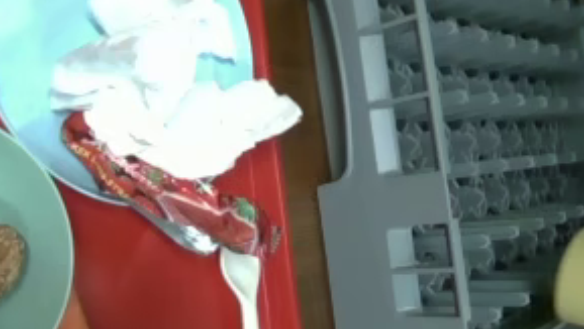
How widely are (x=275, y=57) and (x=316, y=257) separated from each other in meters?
0.15

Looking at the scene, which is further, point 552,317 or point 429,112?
point 552,317

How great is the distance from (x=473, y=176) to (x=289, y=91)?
0.23 meters

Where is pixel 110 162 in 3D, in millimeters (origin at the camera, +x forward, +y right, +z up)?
(337, -95, 1)

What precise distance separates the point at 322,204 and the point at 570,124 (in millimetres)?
412

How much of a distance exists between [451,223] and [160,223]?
196 millimetres

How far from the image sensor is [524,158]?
677 mm

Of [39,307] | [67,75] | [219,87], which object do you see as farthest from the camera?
[219,87]

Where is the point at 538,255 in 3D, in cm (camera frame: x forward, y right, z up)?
(69.5, 25.3, -9.4)

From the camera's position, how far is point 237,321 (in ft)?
1.35

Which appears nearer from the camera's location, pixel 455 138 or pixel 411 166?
pixel 411 166

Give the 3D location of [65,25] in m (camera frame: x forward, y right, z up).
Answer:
(0.343, -0.122, 0.075)

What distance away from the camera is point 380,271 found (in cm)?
46.0

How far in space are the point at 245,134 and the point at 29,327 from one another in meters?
0.16

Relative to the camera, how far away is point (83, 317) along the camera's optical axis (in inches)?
12.09

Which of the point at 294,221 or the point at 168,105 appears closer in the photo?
the point at 168,105

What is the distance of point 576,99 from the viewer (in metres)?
0.76

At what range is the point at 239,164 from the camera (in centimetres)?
43.1

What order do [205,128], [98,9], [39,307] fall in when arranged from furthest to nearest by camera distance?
1. [205,128]
2. [98,9]
3. [39,307]

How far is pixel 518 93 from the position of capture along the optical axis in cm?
65.5

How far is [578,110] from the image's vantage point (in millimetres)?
762

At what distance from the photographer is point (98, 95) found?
1.050 feet

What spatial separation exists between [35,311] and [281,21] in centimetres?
29.0
